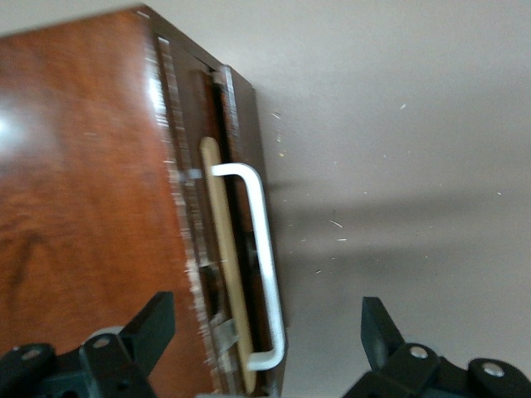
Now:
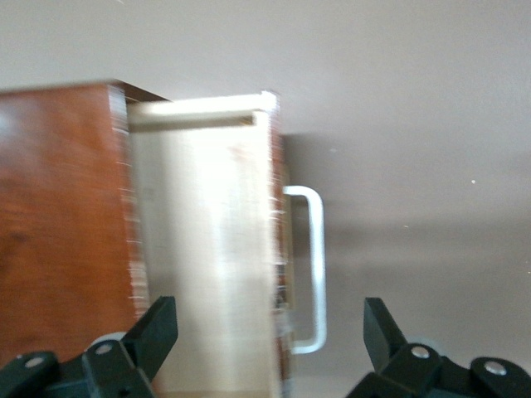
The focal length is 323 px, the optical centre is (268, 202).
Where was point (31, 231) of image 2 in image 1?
[47, 229]
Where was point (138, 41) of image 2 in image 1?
out of view
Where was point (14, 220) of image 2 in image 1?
[24, 215]
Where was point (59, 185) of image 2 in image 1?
[78, 163]
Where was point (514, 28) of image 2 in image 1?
out of view
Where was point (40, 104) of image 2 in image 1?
[45, 52]
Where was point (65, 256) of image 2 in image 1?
[93, 261]
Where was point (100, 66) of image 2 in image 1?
hidden
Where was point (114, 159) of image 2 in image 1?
[151, 121]
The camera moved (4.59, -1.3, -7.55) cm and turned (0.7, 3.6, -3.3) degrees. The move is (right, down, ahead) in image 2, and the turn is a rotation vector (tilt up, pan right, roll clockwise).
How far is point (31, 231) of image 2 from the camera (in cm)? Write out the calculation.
In image 1: (47, 229)
Lens distortion: small
With the camera's turn undone = (47, 229) rotated by (-0.7, -3.6, 3.3) degrees = (14, 220)
Disparity in x = 14 - 31 = -17 px
Pixels from centre = 14 - 268 = -254 px
Depth = (focal length * move right - pixels from centre * move ahead) / disparity = (323 * 4.59 - (-254) * (-7.55)) / (-17) = (1482.57 - 1917.7) / (-17) = -435.13 / (-17) = 25.6 cm
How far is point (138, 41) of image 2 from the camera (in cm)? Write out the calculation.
In image 1: out of view, so can't triangulate
Estimated depth: about 43.2 cm
